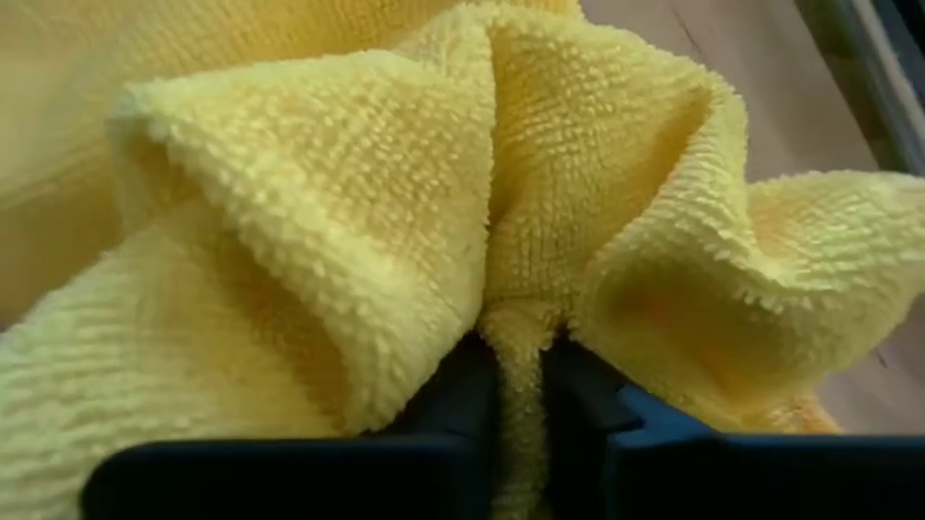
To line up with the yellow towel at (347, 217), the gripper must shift left.
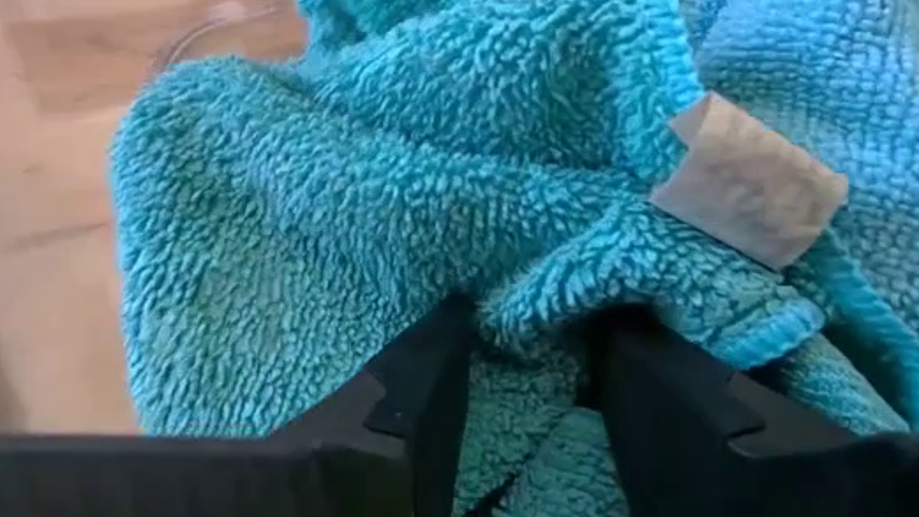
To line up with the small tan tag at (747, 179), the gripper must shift right.
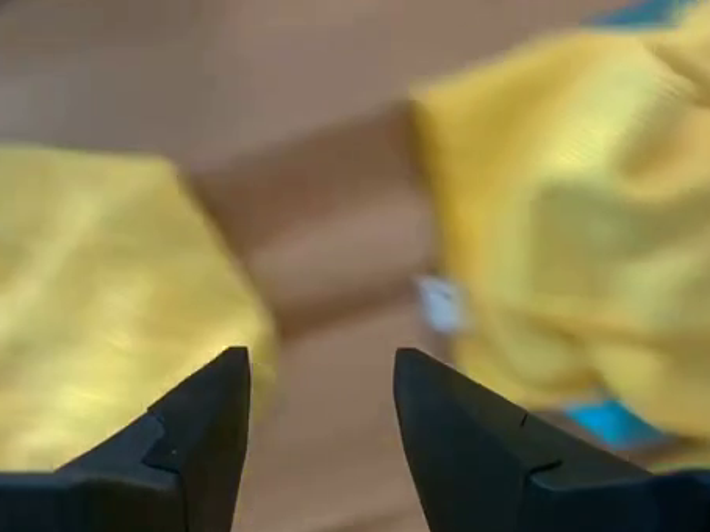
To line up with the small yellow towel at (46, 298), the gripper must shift left.
